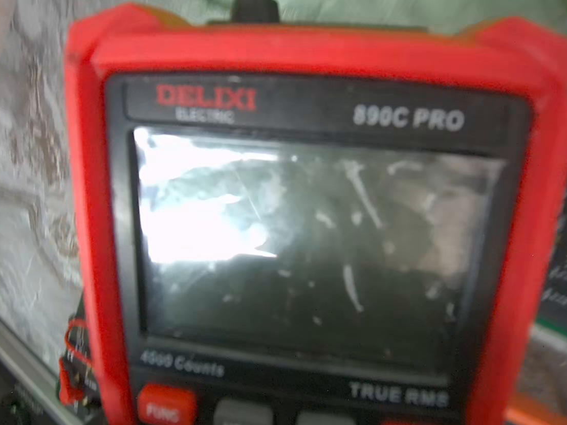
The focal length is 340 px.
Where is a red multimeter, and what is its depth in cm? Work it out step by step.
Location: (320, 181)
Edge pixels: (81, 257), (544, 275)
Apparent size = √((544 − 81)² + (275 − 257)²) = 463 px
Actual size ≈ 7.8 cm
Distance = focal length × actual size ÷ apparent size = 340 × 7.8 ÷ 463 = 5.7 cm
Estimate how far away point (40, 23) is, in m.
0.380
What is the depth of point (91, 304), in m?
0.064
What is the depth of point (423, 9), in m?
0.228
